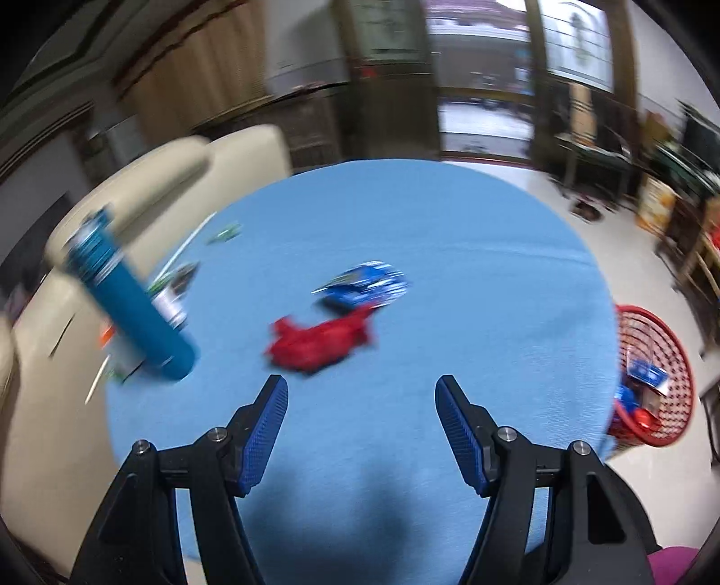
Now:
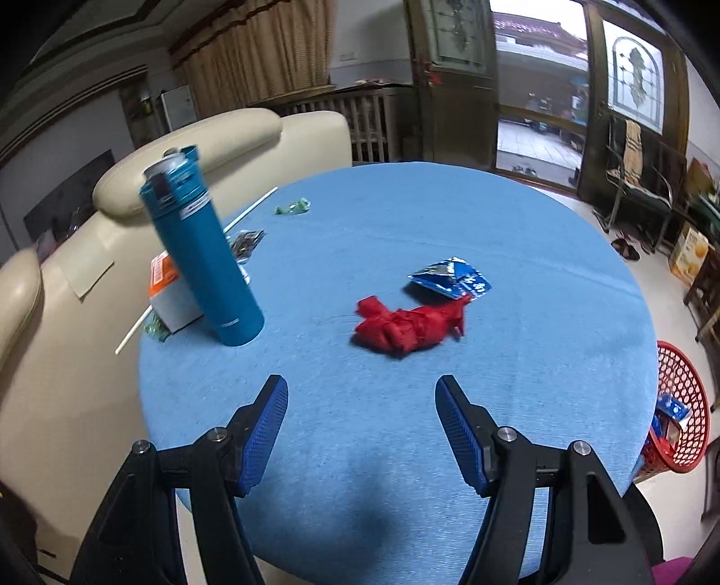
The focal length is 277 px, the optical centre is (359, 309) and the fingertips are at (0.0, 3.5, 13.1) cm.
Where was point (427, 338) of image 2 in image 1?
[332, 352]
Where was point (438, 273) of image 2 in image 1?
[347, 282]
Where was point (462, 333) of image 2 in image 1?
[372, 340]
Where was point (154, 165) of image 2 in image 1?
[71, 238]
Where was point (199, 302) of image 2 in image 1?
[139, 346]
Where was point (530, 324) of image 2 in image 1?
[454, 317]
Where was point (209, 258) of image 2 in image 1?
[133, 309]
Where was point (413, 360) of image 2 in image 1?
[323, 376]
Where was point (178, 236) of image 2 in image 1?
[101, 297]
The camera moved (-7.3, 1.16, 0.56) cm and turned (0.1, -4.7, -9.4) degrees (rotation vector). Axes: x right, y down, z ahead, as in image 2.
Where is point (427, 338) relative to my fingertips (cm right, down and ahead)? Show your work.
In image 1: (332, 352)
Lens distortion: small
Without the rotation = (332, 352) rotated by (-0.1, 4.7, 9.4) degrees = (348, 349)
Disparity in x = 348 − 427 = -79 px
Pixels from centre = 348 − 359 = -11 px
Depth = (focal length × move right − pixels from centre × move ahead) ÷ disparity = (277 × (-7.3) − (-11) × 0.56) ÷ (-79) = (-2022.1 − (-6.16)) ÷ (-79) = -2015.94 ÷ (-79) = 25.5 cm
Right of the camera ≈ 6.4 cm
Down from the camera ≈ 2.8 cm
Offset = (right, down, depth) − fingertips = (6.4, 2.8, 25.5) − (0.0, 3.5, 13.1) = (6.4, -0.7, 12.4) cm
Between the fingers? no
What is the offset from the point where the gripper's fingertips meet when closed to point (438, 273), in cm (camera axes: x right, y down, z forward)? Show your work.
In image 1: (347, 282)
Lens distortion: small
Without the rotation = (347, 282) rotated by (-0.1, 4.7, 9.4) degrees = (374, 283)
Disparity in x = 374 − 438 = -64 px
Pixels from centre = 374 − 359 = 15 px
Depth = (focal length × move right − pixels from centre × move ahead) ÷ disparity = (277 × (-7.3) − 15 × 0.56) ÷ (-64) = (-2022.1 − 8.4) ÷ (-64) = -2030.5 ÷ (-64) = 31.7 cm
Right of the camera ≈ 9.4 cm
Down from the camera ≈ -4.3 cm
Offset = (right, down, depth) − fingertips = (9.4, -4.3, 31.7) − (0.0, 3.5, 13.1) = (9.4, -7.8, 18.6) cm
Between the fingers? no
